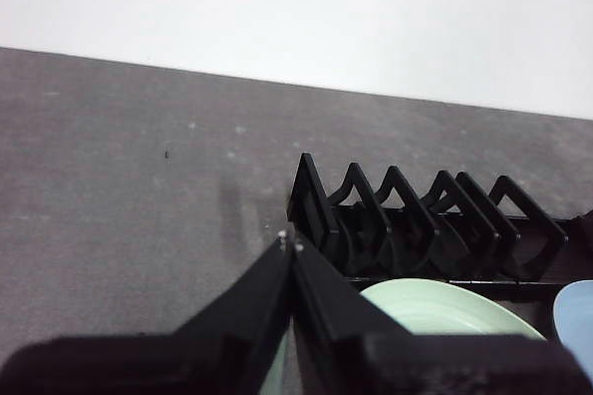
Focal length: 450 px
remaining stroke from the fingertips to the green plate at (x=433, y=305)	21 centimeters
the green plate at (x=433, y=305) lateral position vs fingertips	12 centimeters right
up/down move to align with the green plate at (x=433, y=305) (tool frame)	19 centimeters down
